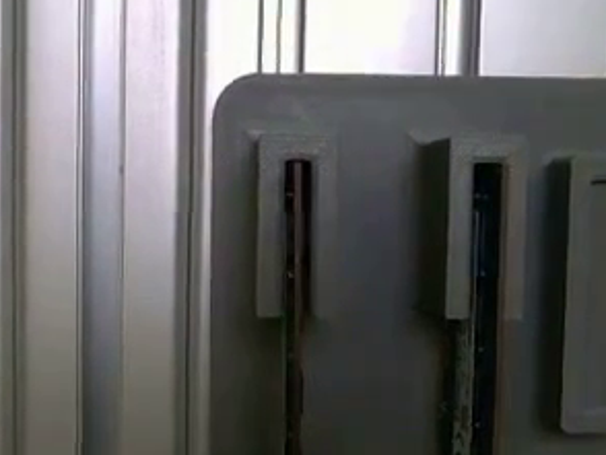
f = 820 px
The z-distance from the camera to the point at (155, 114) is 0.179 meters.
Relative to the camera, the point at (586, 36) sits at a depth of 0.188 meters.
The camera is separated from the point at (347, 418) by 0.179 meters.
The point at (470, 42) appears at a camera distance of 0.185 meters.
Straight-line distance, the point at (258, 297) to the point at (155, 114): 0.047 meters.
